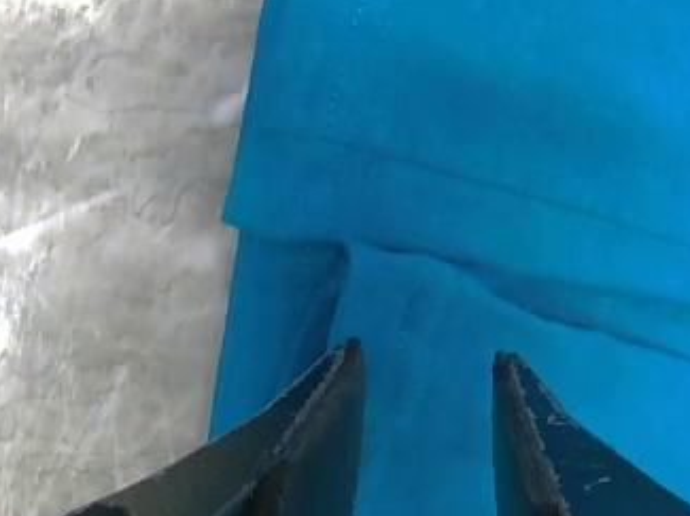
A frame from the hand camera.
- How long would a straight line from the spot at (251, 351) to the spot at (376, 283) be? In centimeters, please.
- I get 2.8 cm.
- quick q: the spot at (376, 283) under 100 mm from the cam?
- No
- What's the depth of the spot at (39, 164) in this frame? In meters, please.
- 0.155 m or so.
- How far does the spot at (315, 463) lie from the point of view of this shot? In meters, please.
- That's 0.098 m.
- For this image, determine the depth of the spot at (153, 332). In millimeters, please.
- 166 mm from the camera.
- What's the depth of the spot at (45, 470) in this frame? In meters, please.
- Roughly 0.168 m from the viewpoint.
